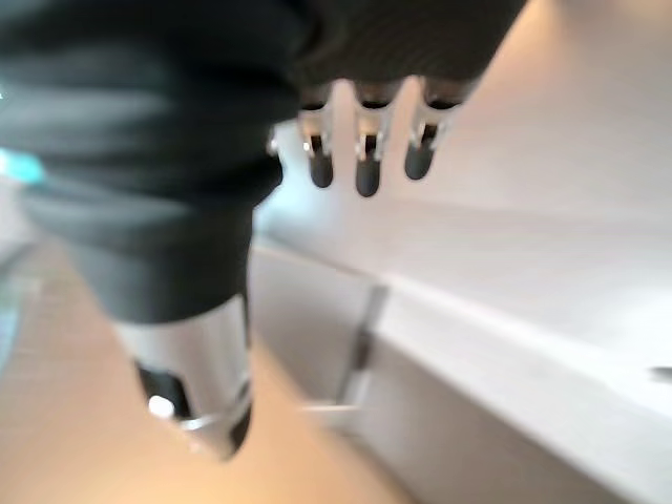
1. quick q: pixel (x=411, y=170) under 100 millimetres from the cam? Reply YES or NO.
NO
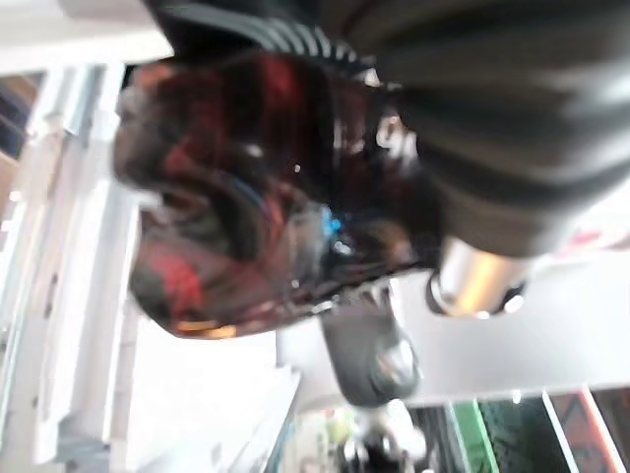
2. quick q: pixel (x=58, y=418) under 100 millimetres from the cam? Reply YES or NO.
NO
